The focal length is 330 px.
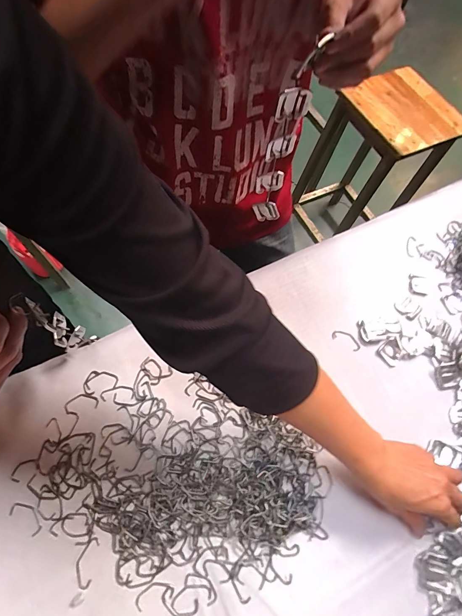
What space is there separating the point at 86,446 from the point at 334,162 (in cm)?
118.8

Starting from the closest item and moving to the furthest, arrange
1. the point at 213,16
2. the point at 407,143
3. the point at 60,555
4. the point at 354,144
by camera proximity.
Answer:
the point at 213,16 → the point at 60,555 → the point at 407,143 → the point at 354,144

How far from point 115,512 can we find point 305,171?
4.242ft

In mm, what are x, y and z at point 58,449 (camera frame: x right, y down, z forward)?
(-205, 168, 382)

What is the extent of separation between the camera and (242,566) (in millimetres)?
357

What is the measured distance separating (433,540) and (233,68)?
0.560 meters

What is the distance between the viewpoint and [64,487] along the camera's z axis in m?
0.368

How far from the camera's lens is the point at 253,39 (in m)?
0.331

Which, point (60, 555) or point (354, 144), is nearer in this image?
point (60, 555)

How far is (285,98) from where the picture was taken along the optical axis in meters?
0.312

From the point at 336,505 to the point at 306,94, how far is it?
443mm

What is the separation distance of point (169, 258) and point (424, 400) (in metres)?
0.418

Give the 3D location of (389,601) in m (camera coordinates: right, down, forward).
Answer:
(0.170, 0.316, 0.358)

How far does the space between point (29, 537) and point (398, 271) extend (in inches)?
23.29

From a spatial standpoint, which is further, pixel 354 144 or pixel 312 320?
pixel 354 144

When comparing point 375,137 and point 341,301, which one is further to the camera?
point 375,137

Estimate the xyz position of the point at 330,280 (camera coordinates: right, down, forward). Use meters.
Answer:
(0.150, -0.042, 0.498)

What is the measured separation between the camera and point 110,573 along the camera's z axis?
34.4 centimetres

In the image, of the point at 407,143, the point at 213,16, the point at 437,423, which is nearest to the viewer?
the point at 213,16

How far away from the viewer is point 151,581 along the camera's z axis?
0.345 metres

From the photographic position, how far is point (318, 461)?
1.318 feet

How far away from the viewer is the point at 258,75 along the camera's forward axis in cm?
36.2

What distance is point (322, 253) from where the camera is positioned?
20.16 inches
